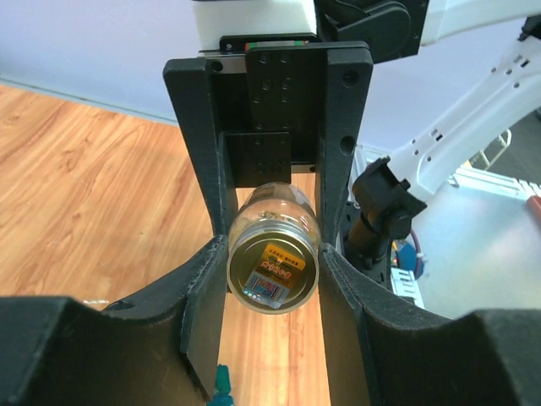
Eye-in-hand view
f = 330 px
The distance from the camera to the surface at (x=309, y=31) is 16.4cm.
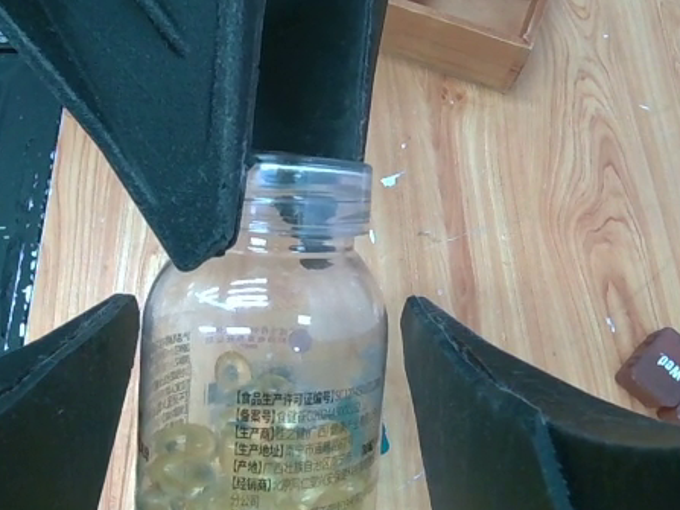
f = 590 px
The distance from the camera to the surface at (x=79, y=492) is 10.9cm.
